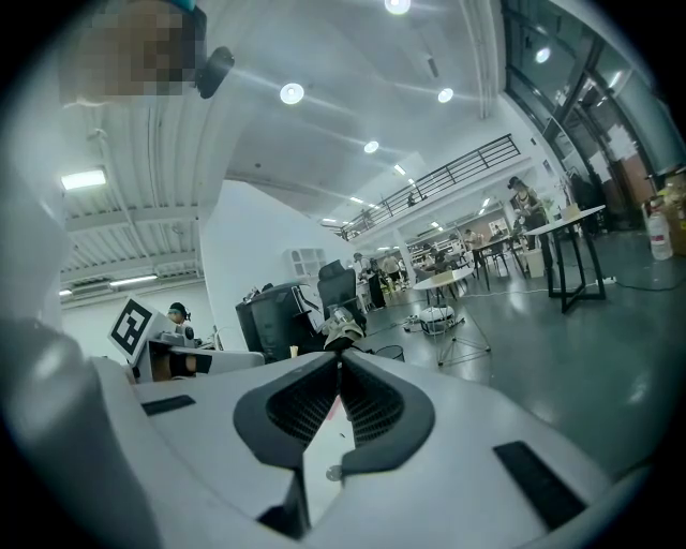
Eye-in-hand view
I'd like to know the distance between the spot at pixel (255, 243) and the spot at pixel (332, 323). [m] Approximately 2.26 m
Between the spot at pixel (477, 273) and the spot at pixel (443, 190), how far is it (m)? Approximately 3.21 m
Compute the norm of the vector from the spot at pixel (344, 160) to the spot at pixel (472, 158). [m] Approximately 4.47 m
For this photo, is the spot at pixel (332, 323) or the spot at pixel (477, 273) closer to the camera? The spot at pixel (332, 323)
